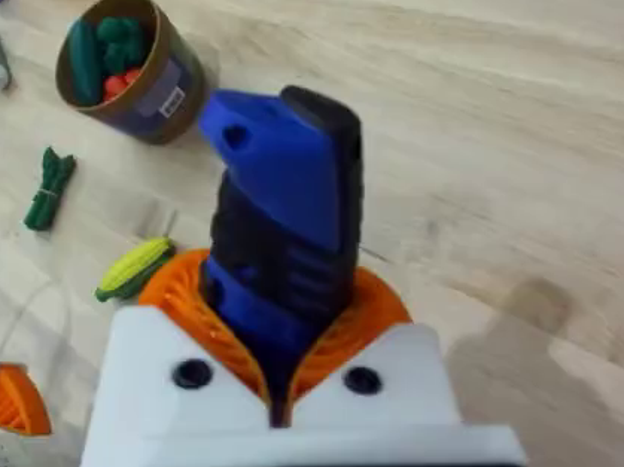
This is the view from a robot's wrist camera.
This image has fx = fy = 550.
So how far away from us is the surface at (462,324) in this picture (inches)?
about 16.9 inches

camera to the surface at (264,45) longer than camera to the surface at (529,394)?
yes

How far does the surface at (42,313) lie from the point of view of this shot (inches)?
about 23.4 inches

